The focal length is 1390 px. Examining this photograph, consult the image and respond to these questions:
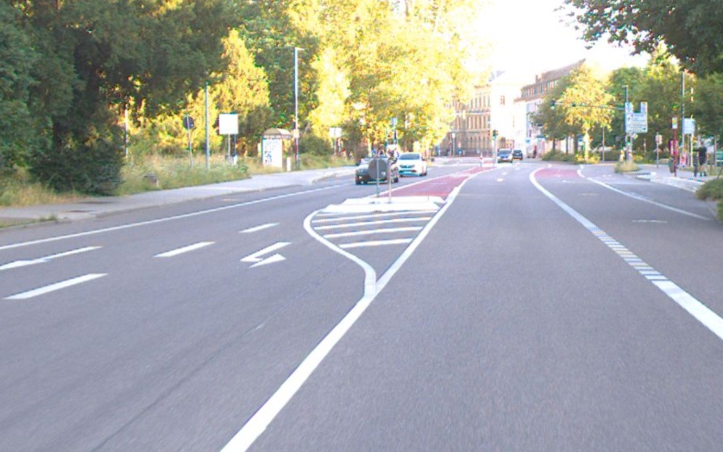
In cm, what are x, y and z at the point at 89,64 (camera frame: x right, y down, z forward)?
(-875, -502, 4625)

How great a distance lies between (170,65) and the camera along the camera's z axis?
141 feet

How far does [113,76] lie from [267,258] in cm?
2709

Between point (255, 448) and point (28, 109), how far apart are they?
114ft

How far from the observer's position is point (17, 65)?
133 feet

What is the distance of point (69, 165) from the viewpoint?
151ft

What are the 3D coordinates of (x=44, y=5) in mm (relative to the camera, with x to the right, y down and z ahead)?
(-9838, -6592, 44661)

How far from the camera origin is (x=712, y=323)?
12.2 meters

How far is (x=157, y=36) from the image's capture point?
4370 centimetres

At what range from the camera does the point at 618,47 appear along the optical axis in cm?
3271

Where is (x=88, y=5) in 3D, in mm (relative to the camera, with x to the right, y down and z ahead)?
(-8217, -6397, 43229)

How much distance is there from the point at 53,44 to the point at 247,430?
36983 millimetres

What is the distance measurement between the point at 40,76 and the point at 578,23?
18.8m

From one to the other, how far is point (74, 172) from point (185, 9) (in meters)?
6.20

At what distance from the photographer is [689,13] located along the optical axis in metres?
29.5

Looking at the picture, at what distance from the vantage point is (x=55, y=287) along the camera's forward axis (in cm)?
1662

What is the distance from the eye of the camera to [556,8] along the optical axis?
30.8 m
